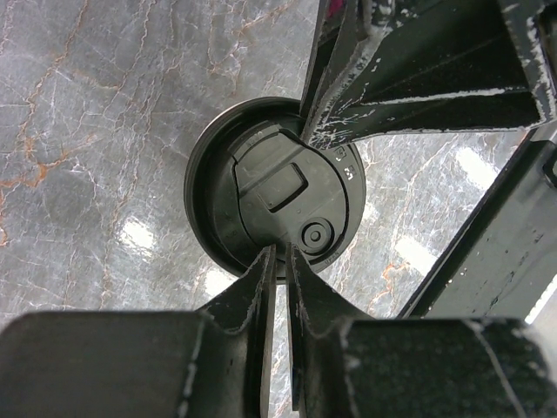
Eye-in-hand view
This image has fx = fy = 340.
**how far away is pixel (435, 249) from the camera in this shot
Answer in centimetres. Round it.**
approximately 31 cm

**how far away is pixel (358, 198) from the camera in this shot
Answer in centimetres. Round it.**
approximately 16 cm

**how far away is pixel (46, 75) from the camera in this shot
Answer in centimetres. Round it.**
approximately 20 cm

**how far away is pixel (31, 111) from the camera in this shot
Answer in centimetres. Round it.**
approximately 21 cm

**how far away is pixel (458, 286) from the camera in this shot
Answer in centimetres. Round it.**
approximately 33 cm

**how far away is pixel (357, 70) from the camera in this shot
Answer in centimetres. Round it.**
approximately 8 cm

